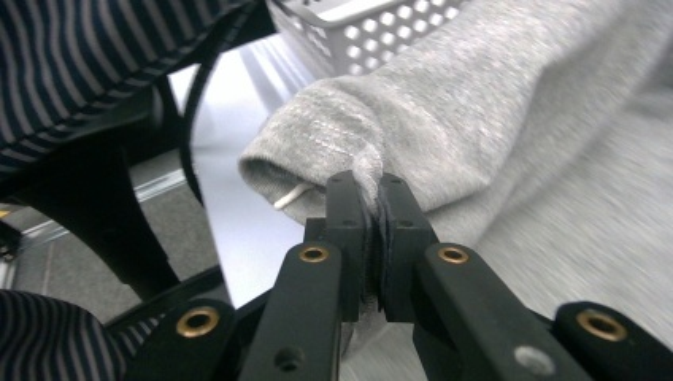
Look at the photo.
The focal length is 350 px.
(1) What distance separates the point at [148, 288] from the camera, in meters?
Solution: About 0.483 meters.
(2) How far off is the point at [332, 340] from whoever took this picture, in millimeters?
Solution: Close to 51 millimeters.
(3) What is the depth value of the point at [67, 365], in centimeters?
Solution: 27.3 centimeters or so.
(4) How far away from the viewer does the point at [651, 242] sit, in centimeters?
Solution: That's 19.2 centimeters.
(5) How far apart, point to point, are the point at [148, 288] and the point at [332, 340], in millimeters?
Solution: Roughly 518 millimeters in a straight line.
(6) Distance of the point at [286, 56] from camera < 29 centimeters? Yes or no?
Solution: no
